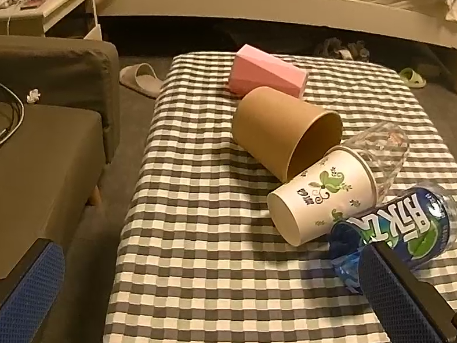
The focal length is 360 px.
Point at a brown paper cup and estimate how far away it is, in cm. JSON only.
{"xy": [286, 132], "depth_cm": 32.6}
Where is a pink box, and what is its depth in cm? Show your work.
Position in the image: (254, 69)
Edges: (233, 67), (304, 88)
Span in the image = sqrt((304 - 233)^2 + (88 - 67)^2) = 74 px
Physical span: about 9.6 cm
Depth = focal length * physical span / span in the image = 360 * 9.6 / 74 = 46.7 cm
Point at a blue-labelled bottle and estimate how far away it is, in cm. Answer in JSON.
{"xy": [415, 224], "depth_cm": 24.4}
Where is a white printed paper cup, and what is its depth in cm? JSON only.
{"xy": [334, 190], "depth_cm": 28.3}
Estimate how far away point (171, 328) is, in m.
0.245
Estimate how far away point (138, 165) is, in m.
1.118
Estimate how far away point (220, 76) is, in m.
0.532
